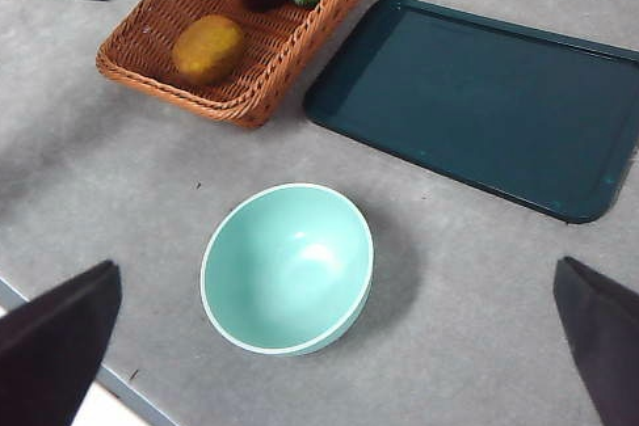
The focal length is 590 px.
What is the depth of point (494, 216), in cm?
43.7
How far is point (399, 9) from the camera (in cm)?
58.0
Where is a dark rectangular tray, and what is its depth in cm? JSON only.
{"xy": [532, 117], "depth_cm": 47.3}
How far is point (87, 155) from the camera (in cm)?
57.4
